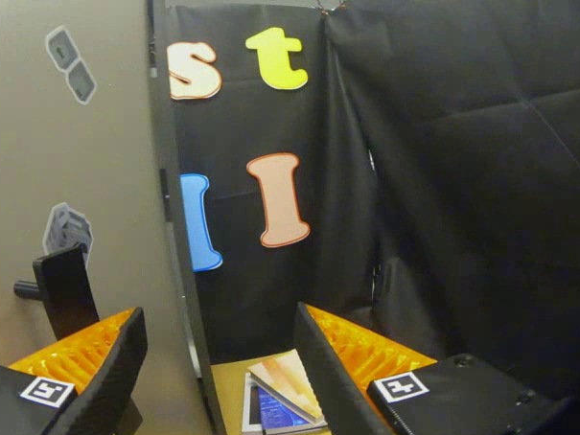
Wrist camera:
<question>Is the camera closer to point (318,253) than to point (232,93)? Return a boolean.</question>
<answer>False</answer>
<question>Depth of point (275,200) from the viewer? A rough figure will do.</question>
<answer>90 centimeters</answer>
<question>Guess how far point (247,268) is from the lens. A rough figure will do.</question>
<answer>85 centimeters</answer>
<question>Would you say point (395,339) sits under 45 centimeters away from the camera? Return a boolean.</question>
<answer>False</answer>
